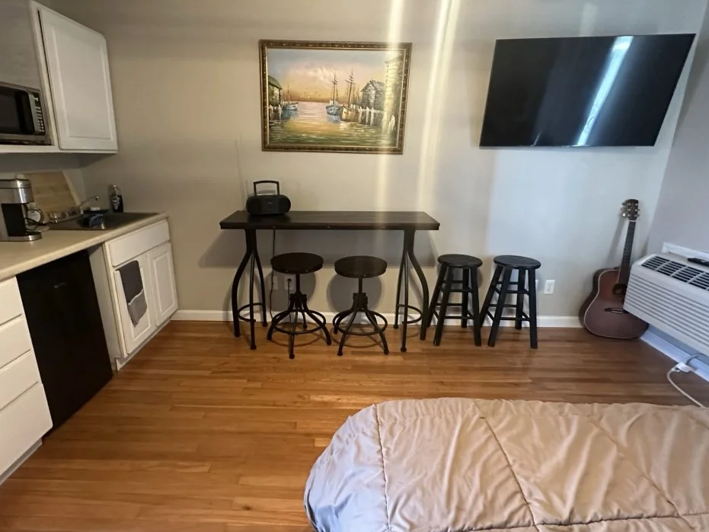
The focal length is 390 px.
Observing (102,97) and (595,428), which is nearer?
(595,428)

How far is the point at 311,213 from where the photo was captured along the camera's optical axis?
2.85 m

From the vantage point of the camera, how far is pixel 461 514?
81 centimetres

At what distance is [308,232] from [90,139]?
1.57m

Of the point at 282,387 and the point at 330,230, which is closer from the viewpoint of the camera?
the point at 282,387

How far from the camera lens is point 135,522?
1.42 metres

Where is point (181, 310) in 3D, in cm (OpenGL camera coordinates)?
(-144, -37, -311)

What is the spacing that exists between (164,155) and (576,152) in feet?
9.71

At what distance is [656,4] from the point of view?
267 cm

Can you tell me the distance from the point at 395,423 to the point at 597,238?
2705mm

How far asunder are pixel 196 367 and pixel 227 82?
1.95 meters

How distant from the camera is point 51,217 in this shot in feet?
7.69

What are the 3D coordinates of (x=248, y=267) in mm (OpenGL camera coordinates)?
(-853, -16, -3019)

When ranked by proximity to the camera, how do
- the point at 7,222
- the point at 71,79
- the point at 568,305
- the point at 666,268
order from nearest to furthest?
1. the point at 7,222
2. the point at 71,79
3. the point at 666,268
4. the point at 568,305

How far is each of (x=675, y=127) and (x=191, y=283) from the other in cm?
370

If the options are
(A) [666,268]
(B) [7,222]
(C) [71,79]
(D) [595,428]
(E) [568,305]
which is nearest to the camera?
(D) [595,428]

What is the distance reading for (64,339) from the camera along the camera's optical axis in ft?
6.02

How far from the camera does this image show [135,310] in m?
2.41

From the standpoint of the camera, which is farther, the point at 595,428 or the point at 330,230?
the point at 330,230

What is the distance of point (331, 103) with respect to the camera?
8.84 ft

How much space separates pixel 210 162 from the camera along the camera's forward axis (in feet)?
9.09

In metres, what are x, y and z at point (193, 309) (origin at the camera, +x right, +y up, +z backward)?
(-1.34, -0.36, -3.11)

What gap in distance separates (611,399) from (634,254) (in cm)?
134
